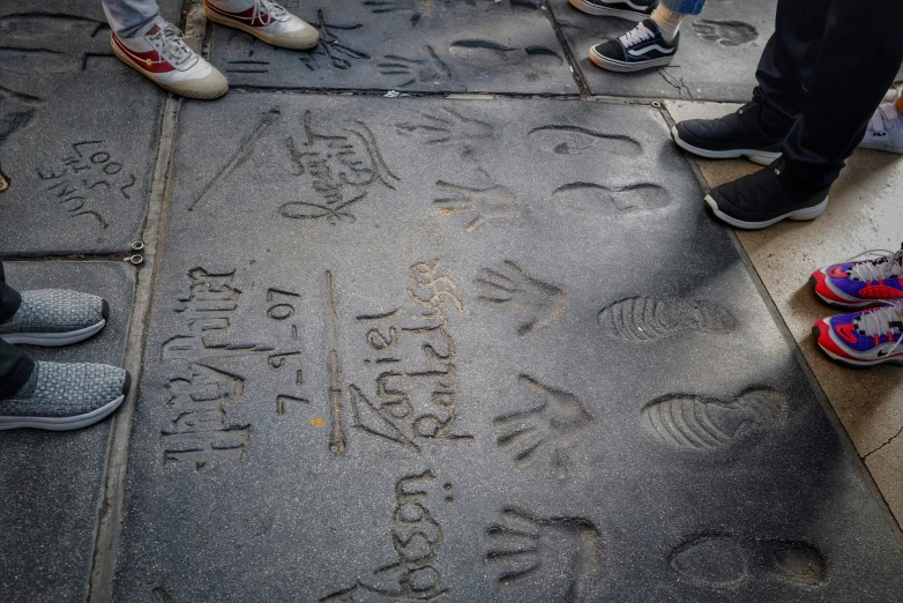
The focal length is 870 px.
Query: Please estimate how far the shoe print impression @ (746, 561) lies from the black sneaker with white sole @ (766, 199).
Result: 820 mm or so.
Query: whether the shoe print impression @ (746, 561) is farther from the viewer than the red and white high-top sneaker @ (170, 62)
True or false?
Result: False
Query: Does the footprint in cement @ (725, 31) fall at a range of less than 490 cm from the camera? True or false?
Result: True
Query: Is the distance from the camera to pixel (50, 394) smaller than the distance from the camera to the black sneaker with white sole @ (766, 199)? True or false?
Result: True
